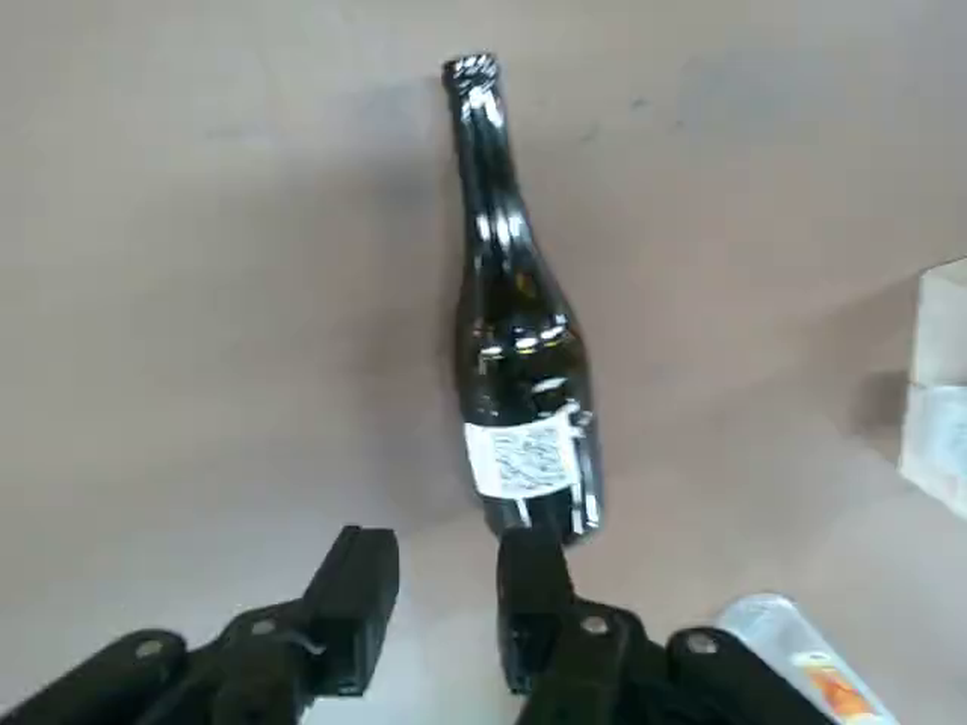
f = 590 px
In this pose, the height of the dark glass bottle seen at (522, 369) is 83 millimeters.
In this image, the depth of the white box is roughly 487 millimeters.
